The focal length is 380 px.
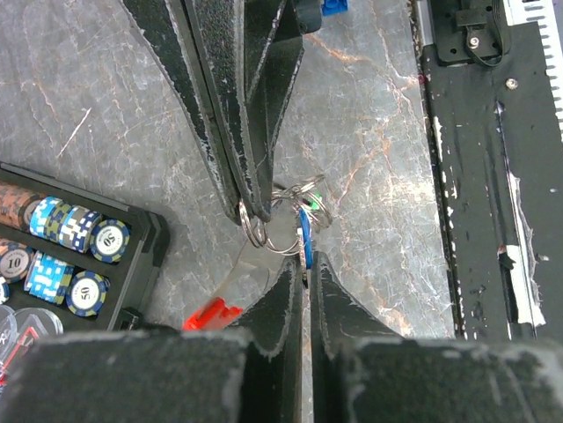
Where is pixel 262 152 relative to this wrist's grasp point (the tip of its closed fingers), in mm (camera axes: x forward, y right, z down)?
(-21, -16, -39)

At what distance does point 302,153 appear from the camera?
39.1cm

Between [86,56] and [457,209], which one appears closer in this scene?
[457,209]

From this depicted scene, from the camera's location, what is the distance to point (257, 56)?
0.12 meters

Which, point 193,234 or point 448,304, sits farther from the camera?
point 193,234

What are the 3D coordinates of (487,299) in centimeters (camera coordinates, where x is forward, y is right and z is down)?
(33.0, 18.8, 8.0)

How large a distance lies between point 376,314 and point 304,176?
15.1 cm

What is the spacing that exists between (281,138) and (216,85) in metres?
0.29

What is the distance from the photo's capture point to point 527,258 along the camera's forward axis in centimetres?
32.6

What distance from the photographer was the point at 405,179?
0.36 meters

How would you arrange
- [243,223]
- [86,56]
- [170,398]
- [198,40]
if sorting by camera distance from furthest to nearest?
[86,56]
[243,223]
[198,40]
[170,398]

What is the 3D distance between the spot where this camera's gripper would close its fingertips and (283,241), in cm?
23.3

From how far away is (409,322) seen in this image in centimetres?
34.3

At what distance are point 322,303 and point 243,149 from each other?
0.171ft

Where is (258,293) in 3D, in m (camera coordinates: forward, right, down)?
(0.379, -0.022, 0.081)

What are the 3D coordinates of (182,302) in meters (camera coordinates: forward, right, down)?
(0.395, -0.100, 0.093)

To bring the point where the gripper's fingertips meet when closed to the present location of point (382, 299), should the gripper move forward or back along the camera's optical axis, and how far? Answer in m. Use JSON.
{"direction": "forward", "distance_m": 0.203}

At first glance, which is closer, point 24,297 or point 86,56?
point 24,297

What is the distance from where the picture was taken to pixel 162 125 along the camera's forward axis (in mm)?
432

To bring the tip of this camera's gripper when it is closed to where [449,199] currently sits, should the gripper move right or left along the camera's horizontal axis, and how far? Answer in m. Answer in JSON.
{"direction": "right", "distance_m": 0.150}

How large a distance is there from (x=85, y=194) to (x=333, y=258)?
24.9cm

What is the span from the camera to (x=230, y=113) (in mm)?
112

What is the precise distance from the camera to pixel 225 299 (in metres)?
0.39

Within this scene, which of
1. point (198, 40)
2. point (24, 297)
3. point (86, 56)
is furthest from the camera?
point (86, 56)

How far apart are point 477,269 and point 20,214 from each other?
1.401 ft

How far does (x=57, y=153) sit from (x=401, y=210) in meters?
0.39

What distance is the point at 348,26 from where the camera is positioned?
1.314ft
